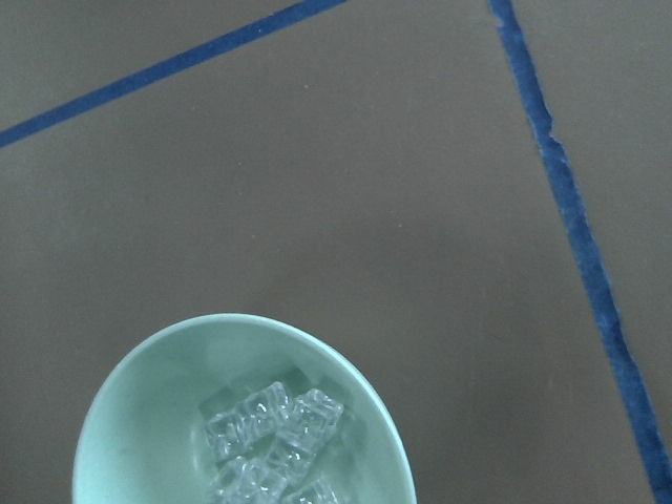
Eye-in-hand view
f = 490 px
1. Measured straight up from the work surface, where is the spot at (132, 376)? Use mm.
52
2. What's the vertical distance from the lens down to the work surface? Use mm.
224
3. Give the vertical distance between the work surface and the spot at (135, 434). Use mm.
36
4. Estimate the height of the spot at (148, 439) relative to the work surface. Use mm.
30
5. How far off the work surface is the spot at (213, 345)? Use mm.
43
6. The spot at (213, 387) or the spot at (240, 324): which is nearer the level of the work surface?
spot at (213, 387)
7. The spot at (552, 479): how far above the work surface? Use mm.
0
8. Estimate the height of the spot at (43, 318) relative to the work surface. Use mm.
0
